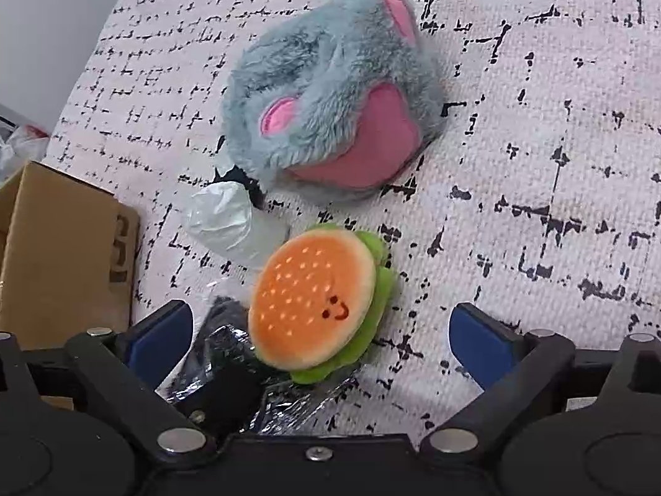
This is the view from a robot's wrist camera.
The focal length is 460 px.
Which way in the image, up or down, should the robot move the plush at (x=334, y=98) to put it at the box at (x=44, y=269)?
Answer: Down.
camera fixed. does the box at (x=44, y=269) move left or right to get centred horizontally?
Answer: Right.
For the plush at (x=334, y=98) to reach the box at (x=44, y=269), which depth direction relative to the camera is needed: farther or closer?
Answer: Farther.
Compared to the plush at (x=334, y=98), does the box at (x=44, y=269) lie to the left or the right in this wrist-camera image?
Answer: Left.
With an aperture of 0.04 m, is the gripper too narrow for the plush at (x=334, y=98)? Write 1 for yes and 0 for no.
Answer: 1
